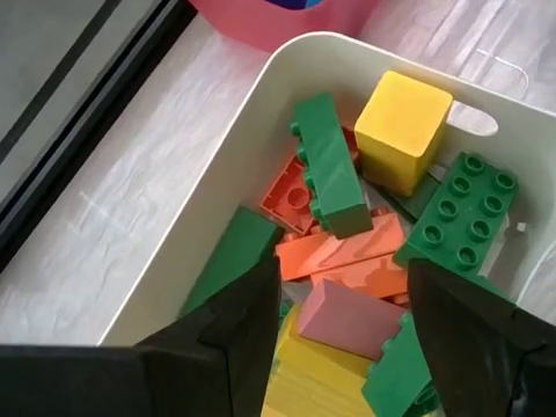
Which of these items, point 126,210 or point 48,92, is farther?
point 48,92

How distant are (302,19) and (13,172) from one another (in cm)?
166.8

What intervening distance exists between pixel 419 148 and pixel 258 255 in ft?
0.308

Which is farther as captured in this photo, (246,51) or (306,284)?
(246,51)

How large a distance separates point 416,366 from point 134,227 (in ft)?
0.672

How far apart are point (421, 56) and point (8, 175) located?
1699mm

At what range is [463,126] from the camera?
0.166 metres

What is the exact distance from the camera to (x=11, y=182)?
1.489 m

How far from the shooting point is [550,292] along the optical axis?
18.5 cm

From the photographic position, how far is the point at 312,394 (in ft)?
0.539

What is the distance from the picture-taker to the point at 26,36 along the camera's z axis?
5.413 feet

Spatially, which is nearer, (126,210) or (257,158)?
(257,158)

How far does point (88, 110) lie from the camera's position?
282 mm

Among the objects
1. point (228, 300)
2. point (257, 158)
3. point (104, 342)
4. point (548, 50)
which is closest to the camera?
point (228, 300)

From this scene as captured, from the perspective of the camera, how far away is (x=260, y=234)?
0.636 ft

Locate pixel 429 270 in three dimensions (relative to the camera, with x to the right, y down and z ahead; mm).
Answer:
(37, 15, 90)

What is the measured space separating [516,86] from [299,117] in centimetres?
13.6

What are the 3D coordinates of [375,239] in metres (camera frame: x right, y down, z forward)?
(0.048, 0.015, 0.180)

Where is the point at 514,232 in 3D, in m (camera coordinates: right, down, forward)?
(0.120, 0.012, 0.182)

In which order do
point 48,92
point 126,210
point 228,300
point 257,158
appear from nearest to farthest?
point 228,300, point 257,158, point 126,210, point 48,92

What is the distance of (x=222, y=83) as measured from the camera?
0.273 metres

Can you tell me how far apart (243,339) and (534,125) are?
0.443ft

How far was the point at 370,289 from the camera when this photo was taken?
175mm
